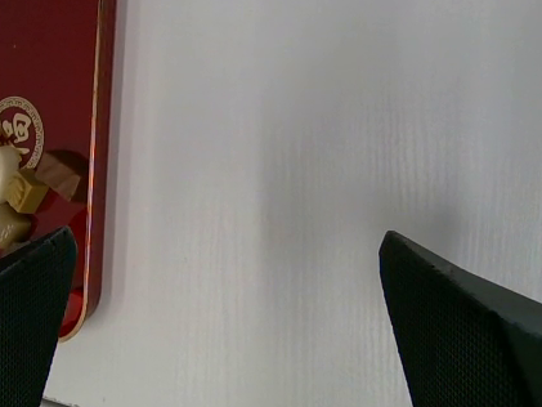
[request] What depth does the camera see the surface at <301, 108> at (m)?
[reply] Around 0.249 m.
[request] So how far is the red tray seen at <14, 14> from the surface at <393, 406> (m)?
[reply] Around 0.322 m, point to point.
[request] Tell me how far into the scene the red tray seen at <14, 14> sits, measured from the camera. Report lengths in m.
[reply] Approximately 0.314 m.
[request] Estimate the distance from the camera to the surface at <393, 406>. Report lengths in m.
[reply] Close to 0.242 m.
[request] Find the distance between the surface at <438, 107> and the camera. Report lengths in m.
[reply] That's 0.227 m.
[request] Is the surface at <151, 263> more than 0.4 m from where the picture was taken?
[reply] no
[request] Is the surface at <271, 44> nearer than 0.1 m to the camera or not?
[reply] no
[request] Length of the straight line joining the surface at <271, 44> and the surface at <301, 108> (m)?
[reply] Best guess: 0.037 m.
